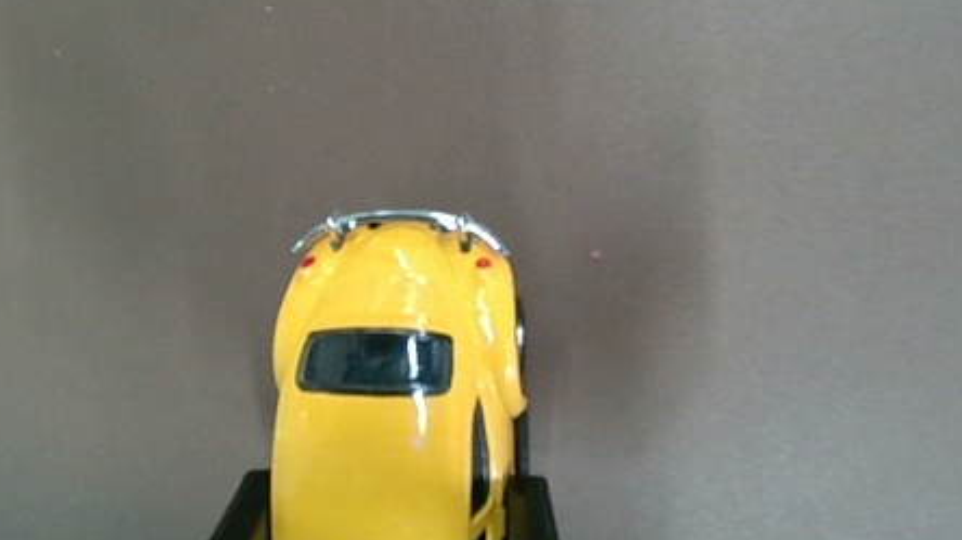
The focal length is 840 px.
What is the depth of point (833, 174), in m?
0.158
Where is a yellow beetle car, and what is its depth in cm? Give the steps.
Location: (399, 324)
Endpoints: (271, 472), (510, 472)
Apparent size = 510 − 271 = 239 px
Real size ≈ 4.0 cm
Depth = focal length × real size / apparent size = 840 × 4.0 / 239 = 14.1 cm
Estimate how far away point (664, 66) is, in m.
0.161
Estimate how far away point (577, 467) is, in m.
0.172
